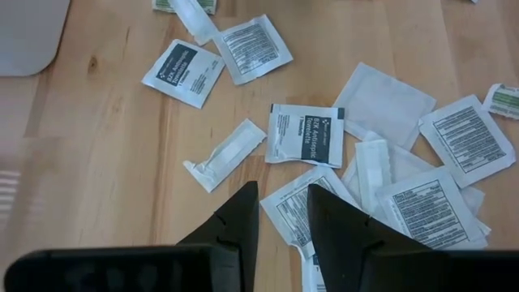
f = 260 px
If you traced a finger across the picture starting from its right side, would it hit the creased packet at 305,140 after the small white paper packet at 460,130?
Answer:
yes
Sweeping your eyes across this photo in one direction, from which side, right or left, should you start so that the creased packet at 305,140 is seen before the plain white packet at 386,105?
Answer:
left
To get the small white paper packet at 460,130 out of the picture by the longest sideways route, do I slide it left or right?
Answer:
left
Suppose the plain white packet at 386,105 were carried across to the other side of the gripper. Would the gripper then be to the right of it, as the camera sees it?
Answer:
yes
